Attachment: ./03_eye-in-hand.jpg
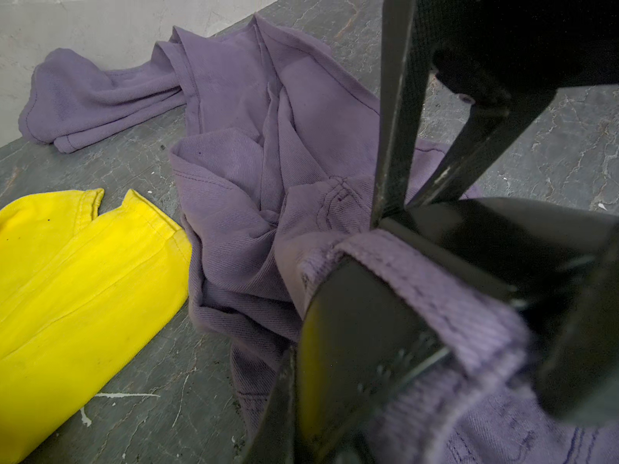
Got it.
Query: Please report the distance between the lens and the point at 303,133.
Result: 11.1 in
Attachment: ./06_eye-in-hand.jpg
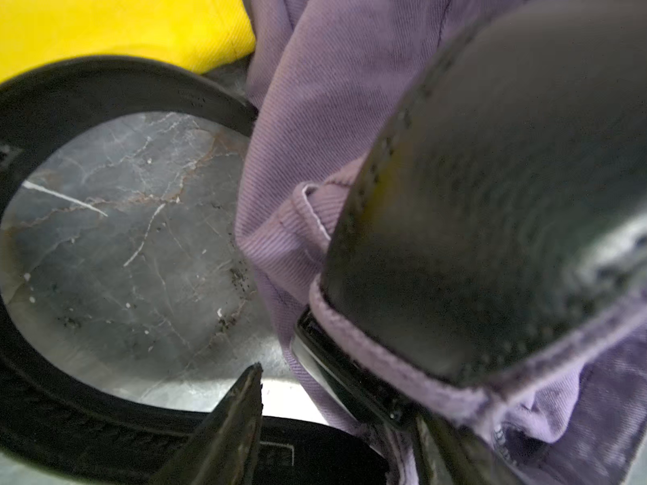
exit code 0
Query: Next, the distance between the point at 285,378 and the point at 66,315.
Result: 4.1 in
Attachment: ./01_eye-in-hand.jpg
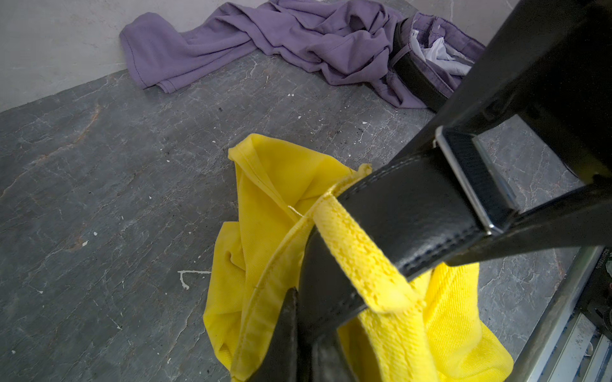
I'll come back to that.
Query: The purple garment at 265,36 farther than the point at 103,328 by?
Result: 7.6 in
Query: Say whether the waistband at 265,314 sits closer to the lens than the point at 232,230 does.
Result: Yes
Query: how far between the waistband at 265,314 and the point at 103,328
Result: 10.6 in
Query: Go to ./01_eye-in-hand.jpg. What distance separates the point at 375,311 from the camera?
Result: 2.4 in
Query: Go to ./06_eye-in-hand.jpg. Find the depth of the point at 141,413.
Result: 5.0 in
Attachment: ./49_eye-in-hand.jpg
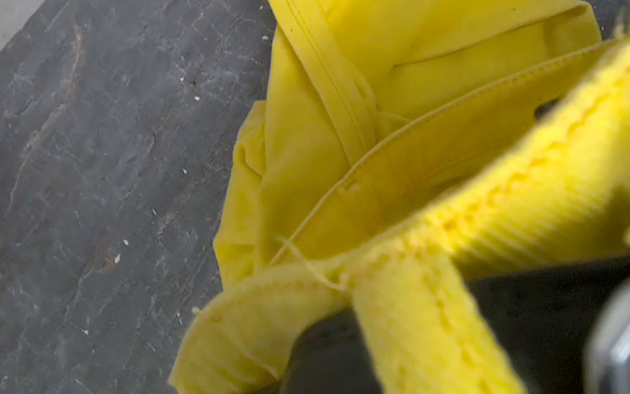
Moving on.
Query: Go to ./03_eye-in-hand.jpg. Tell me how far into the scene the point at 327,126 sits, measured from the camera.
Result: 11.3 in
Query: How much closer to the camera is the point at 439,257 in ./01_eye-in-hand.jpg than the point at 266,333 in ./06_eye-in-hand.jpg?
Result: 3.2 in
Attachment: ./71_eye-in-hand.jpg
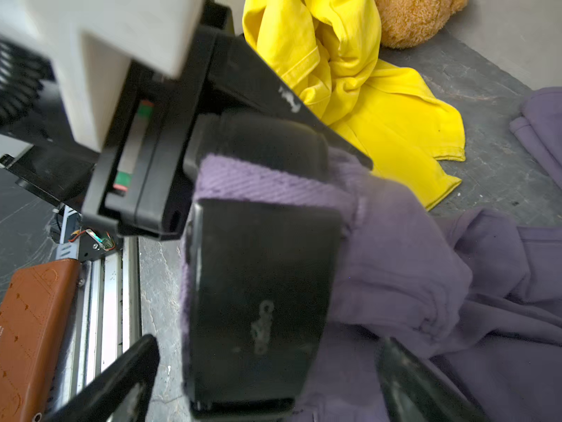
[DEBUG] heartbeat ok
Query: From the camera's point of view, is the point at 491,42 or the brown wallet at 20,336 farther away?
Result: The point at 491,42
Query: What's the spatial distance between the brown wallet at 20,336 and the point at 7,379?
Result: 1.8 in
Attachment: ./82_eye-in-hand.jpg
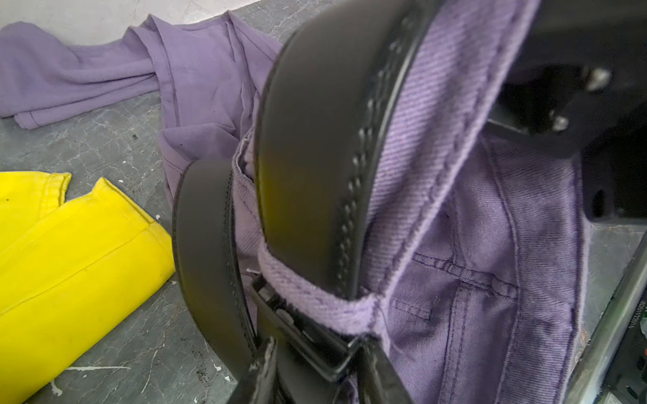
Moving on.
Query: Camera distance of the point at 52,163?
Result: 12.9 in
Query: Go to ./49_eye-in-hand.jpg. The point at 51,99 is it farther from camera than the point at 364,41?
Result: Yes
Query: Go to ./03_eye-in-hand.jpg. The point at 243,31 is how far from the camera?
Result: 15.4 in
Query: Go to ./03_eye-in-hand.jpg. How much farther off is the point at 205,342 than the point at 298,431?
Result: 6.3 in
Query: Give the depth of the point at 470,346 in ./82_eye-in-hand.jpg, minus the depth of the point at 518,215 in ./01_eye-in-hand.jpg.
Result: 2.7 in
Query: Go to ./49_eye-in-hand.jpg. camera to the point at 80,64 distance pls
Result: 17.8 in
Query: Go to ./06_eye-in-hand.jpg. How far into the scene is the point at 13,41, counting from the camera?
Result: 4.6 in
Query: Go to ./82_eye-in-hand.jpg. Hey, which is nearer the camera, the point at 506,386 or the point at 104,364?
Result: The point at 506,386
